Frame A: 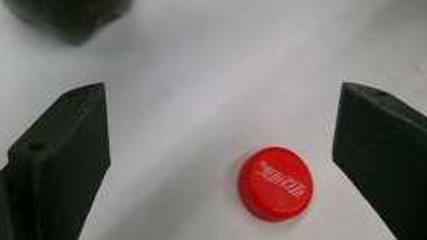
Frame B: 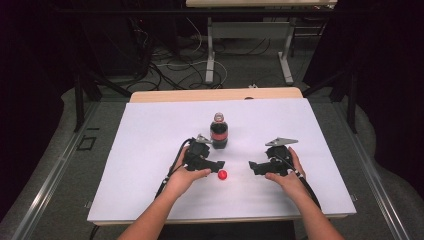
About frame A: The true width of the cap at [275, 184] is 1.2 in.
